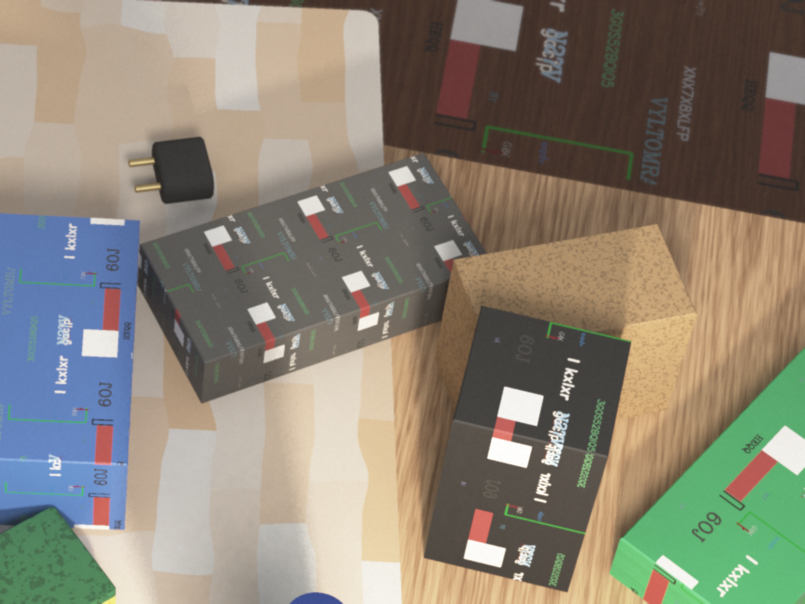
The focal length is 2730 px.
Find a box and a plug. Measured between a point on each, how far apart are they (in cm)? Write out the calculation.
Box: pixel (527, 448), depth ≈ 134.4 cm
Plug: pixel (178, 171), depth ≈ 155.3 cm
Gap in the image plane ≈ 23.9 cm
Depth gap = 155.3 − 134.4 = 20.9 cm
Distance = √(gap in the image plane² + depth gap²) = √(23.9² + 20.9²) = 31.7 cm
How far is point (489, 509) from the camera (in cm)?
139.2
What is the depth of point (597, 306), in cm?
143.9
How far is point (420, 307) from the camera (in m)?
1.513
